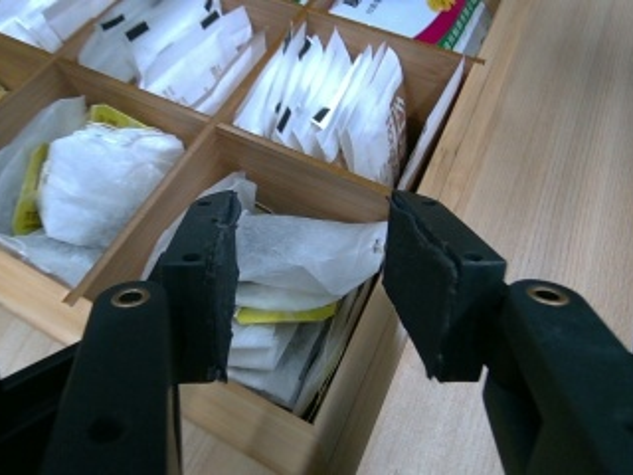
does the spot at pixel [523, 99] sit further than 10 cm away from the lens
yes
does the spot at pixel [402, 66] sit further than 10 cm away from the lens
yes
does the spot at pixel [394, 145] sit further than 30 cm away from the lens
no
